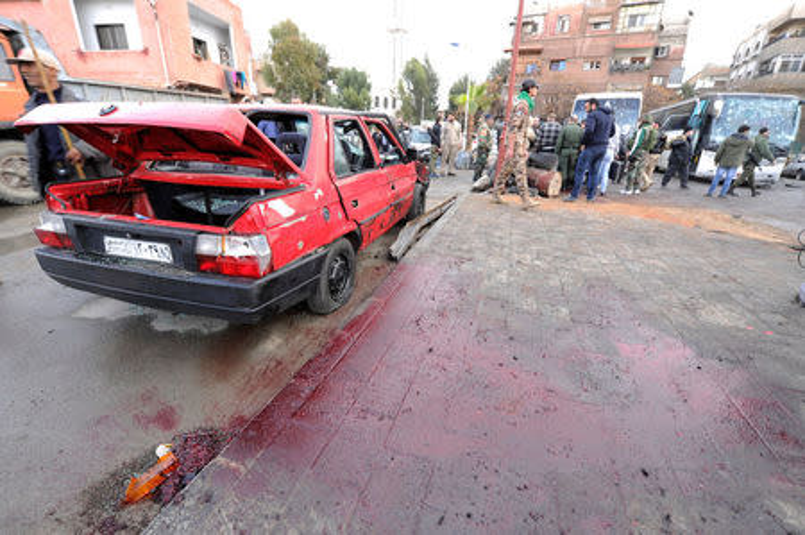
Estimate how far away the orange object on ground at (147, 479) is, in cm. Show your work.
Endpoints: (123, 501), (176, 456)
Actual span ≈ 29.5 cm
Apparent span = √((176 − 123)² + (501 − 456)²) = 70 px
Focal length ≈ 360 px
Depth = focal length × actual span / apparent span = 360 × 29.5 / 70 = 151.7 cm
